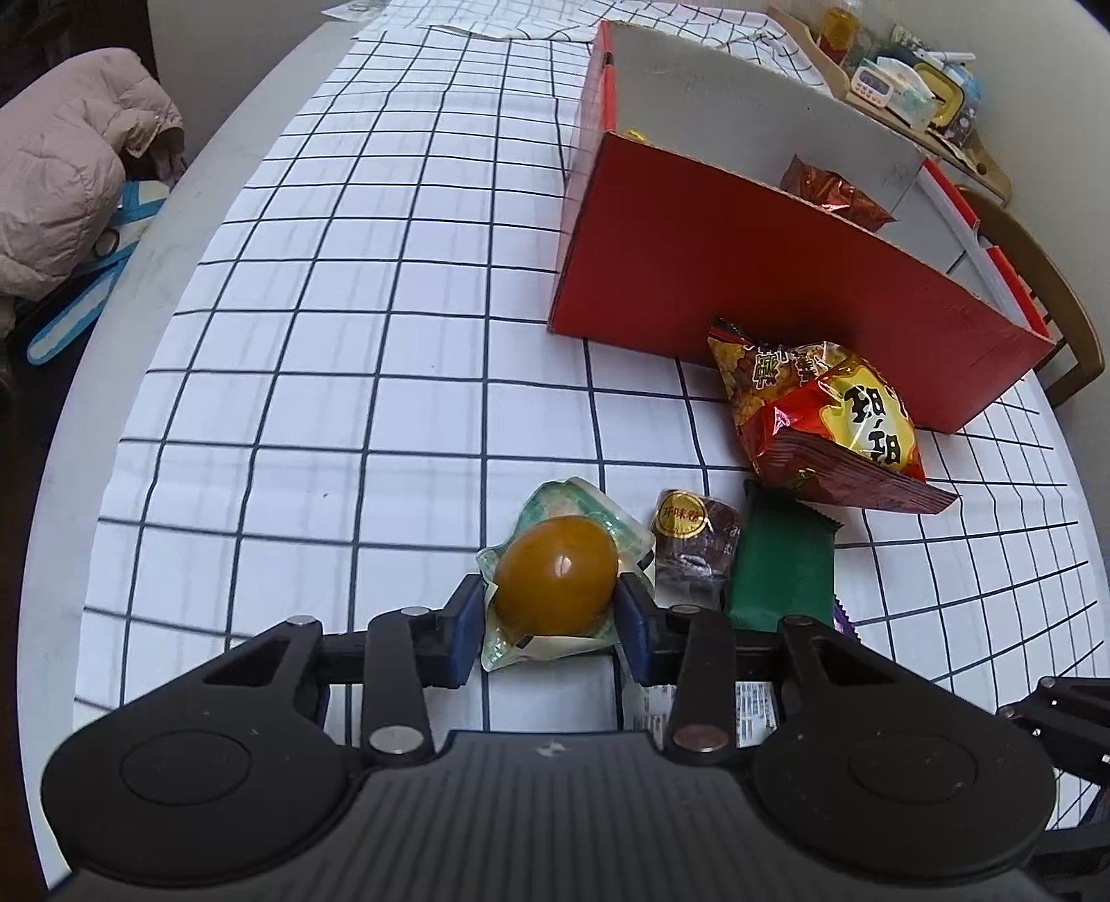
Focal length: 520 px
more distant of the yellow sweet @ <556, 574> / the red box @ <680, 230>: red box
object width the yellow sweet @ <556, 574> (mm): 36
